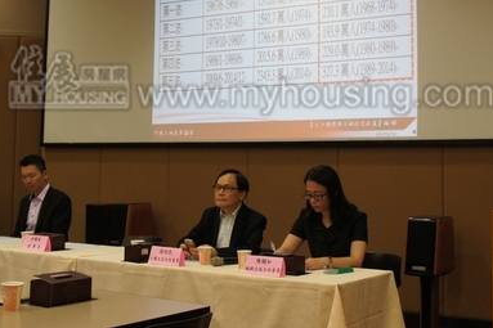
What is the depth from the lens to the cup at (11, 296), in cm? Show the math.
Edges: (12, 281), (12, 311)
True span across the view ≈ 11.2 cm
Span in the image = 311 - 281 = 30 px
Focal length ≈ 740 px
Distance = focal length × true span / span in the image = 740 × 11.2 / 30 = 276.3 cm
